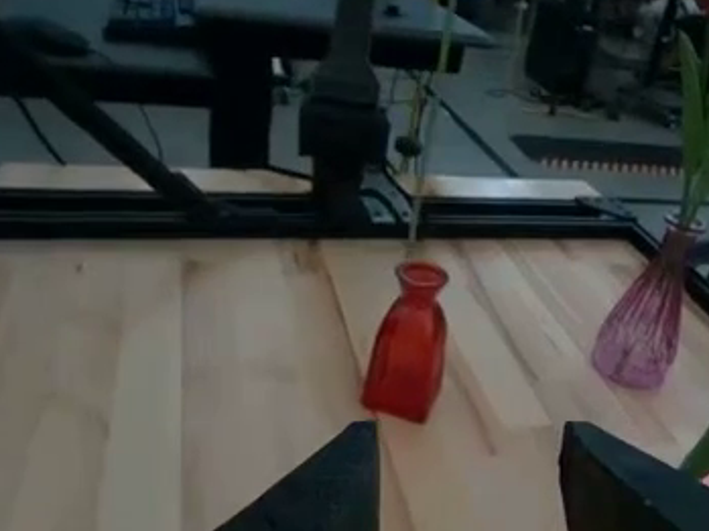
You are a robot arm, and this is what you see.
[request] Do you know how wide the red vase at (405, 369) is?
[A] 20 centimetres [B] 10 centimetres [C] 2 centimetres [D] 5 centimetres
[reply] [D] 5 centimetres
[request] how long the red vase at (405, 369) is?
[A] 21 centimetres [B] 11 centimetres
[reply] [B] 11 centimetres
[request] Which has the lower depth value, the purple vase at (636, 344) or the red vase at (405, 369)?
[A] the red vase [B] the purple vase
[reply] [A] the red vase
